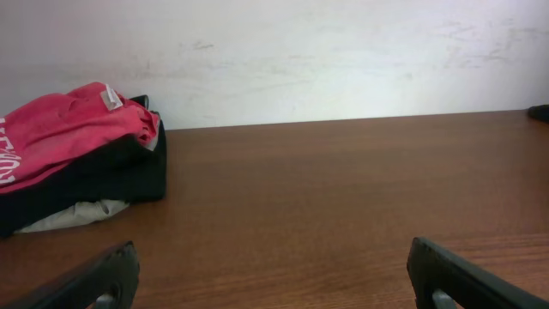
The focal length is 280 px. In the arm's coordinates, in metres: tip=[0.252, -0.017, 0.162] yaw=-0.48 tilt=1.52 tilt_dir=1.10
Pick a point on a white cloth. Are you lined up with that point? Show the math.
White cloth: at (87, 213)
Where the gripper would land if it went straight down: below the image
Offset right in the image ≈ -0.230 m
Offset up in the image ≈ 0.193 m
Image right, in the arm's axes = (cos(yaw), sin(yaw)) = (cos(-0.48), sin(-0.48)) = (0.887, -0.462)
Image up, in the arm's axes = (-sin(yaw), cos(yaw)) = (0.462, 0.887)
Move = offset right * image right + offset up * image up = -0.230 * (0.887, -0.462) + 0.193 * (0.462, 0.887) = (-0.115, 0.277) m
Target = tip + move = (0.252, -0.017) + (-0.115, 0.277) = (0.137, 0.260) m
Distance to move = sqrt((-0.115)^2 + 0.277^2) = 0.300 m
Lined up (within 0.02 m)? 0.300 >= 0.02, so no
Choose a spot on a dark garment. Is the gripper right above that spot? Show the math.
Dark garment: at (118, 172)
Where the gripper would land if it went straight down: below the image
Offset right in the image ≈ -0.215 m
Offset up in the image ≈ 0.252 m
Image right, in the arm's axes = (cos(yaw), sin(yaw)) = (cos(-0.48), sin(-0.48)) = (0.887, -0.462)
Image up, in the arm's axes = (-sin(yaw), cos(yaw)) = (0.462, 0.887)
Move = offset right * image right + offset up * image up = -0.215 * (0.887, -0.462) + 0.252 * (0.462, 0.887) = (-0.074, 0.323) m
Target = tip + move = (0.252, -0.017) + (-0.074, 0.323) = (0.178, 0.306) m
Distance to move = sqrt((-0.074)^2 + 0.323^2) = 0.331 m
Lined up (within 0.02 m)? 0.331 >= 0.02, so no
